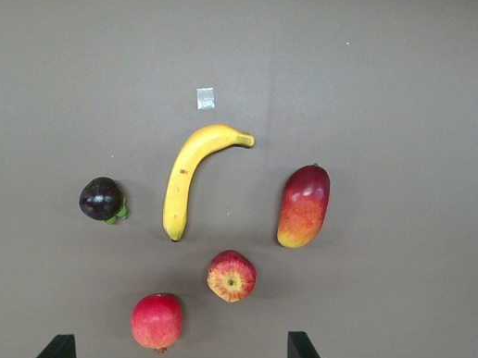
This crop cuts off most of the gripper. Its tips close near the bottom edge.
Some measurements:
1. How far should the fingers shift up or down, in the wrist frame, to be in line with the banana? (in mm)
up by 124
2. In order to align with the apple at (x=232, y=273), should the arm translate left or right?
right
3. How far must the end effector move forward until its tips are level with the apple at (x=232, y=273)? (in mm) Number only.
329
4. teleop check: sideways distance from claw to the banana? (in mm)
right by 15
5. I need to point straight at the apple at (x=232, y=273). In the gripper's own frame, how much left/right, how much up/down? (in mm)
right by 45 and down by 61
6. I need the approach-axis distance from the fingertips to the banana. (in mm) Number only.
345
